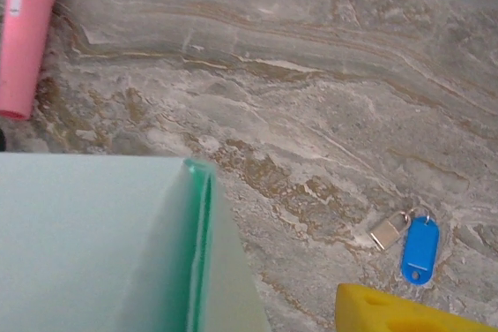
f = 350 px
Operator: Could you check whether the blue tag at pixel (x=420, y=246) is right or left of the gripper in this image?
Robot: right
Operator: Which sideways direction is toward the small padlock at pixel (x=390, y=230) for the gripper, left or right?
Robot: right
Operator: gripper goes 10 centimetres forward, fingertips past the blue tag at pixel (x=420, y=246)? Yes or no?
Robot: no
